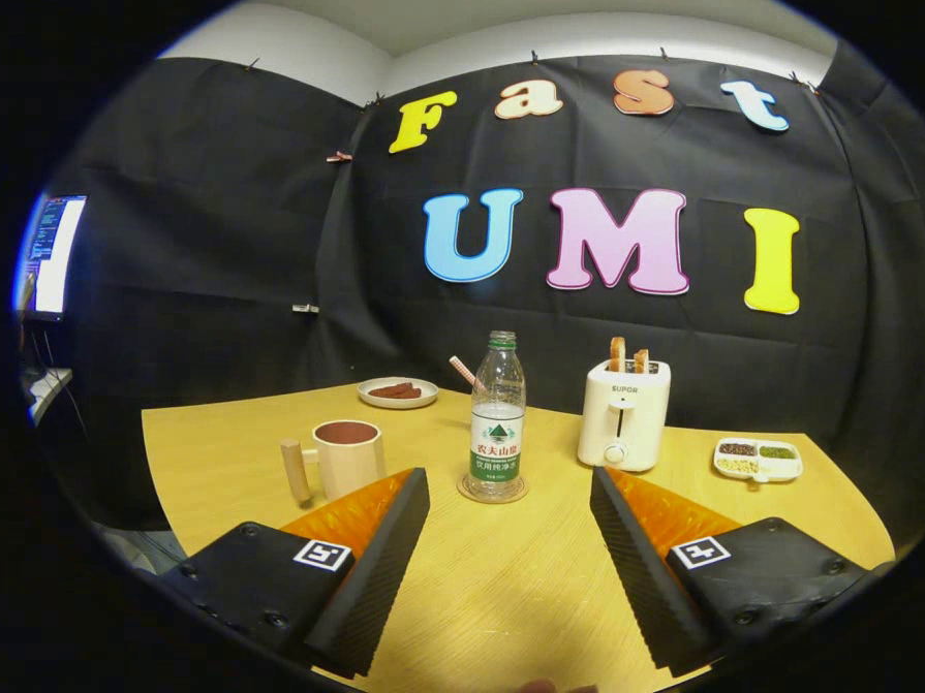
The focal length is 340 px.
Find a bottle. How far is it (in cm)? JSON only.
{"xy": [492, 482], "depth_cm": 36.0}
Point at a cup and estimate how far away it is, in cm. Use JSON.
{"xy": [350, 433], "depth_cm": 33.7}
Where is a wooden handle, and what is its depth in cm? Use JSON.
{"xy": [290, 446], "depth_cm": 26.4}
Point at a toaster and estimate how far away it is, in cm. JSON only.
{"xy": [625, 400], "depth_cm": 42.2}
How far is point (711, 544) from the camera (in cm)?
6.2
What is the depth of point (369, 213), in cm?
111.7
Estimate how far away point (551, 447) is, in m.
0.525
